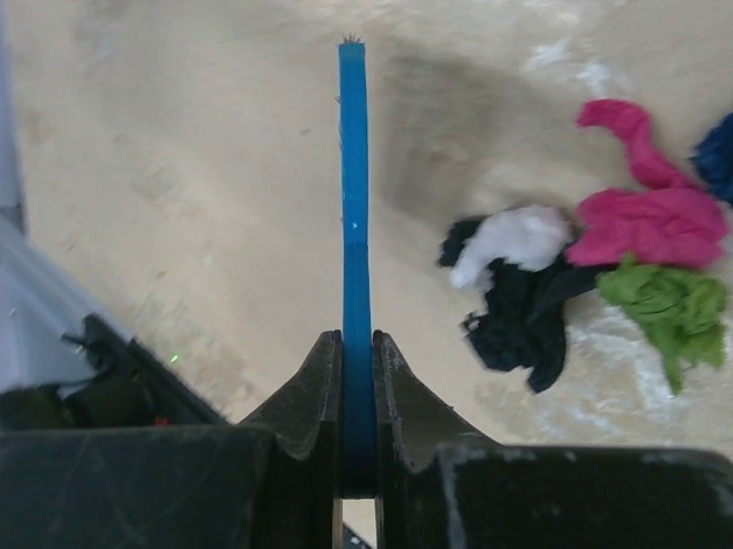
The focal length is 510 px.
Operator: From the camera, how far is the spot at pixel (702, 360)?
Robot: ~18.7 centimetres
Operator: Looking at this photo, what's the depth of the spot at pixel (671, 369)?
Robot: ~20.8 centimetres
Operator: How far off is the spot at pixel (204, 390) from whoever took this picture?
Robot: ~44.4 centimetres
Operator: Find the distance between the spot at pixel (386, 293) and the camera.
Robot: ~29.1 centimetres
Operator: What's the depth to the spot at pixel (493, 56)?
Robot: ~21.6 centimetres
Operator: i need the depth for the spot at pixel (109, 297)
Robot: ~49.3 centimetres
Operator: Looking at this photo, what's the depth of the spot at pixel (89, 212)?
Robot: ~46.2 centimetres
